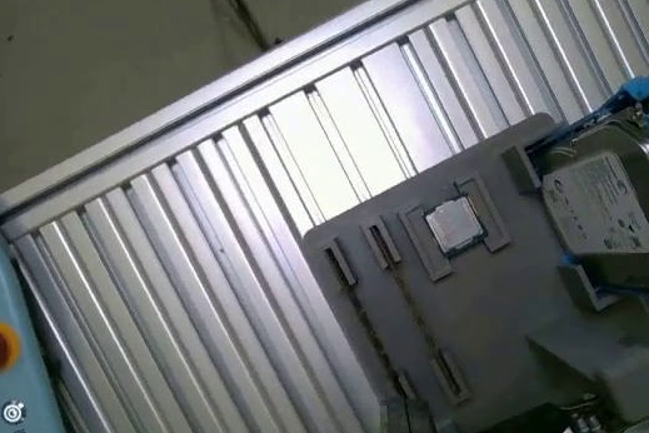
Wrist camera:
1. If the arm reached for the image centre instead of the hard drive, which way would it need to shift to reach the hard drive, left or right?
right
2. Suppose the robot wants the hard drive dead centre in its view. Should it rotate the camera right or left?
right
